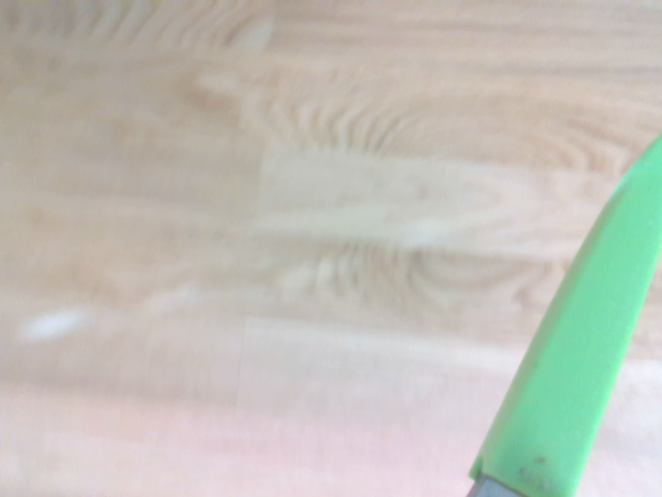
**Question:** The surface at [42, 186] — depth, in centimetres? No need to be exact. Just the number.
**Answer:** 34

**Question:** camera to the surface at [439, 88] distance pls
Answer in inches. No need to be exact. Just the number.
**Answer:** 14

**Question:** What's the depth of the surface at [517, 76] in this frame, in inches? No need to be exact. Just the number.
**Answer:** 14

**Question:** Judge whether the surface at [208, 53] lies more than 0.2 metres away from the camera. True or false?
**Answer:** true

